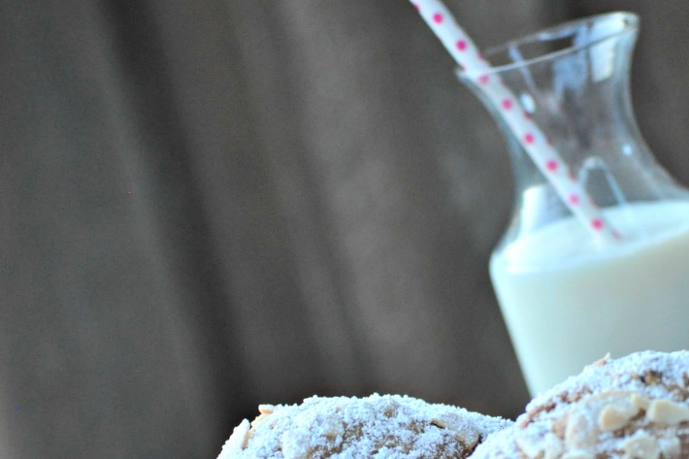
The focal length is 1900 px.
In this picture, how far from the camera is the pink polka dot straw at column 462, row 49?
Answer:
60.5 centimetres
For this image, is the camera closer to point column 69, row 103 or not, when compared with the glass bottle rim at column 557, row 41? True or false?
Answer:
false
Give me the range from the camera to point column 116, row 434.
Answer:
73.1 centimetres
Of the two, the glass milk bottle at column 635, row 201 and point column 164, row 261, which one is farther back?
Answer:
point column 164, row 261
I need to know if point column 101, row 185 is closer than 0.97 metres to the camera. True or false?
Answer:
true
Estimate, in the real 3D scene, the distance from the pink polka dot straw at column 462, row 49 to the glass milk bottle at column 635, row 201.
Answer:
7.8 centimetres
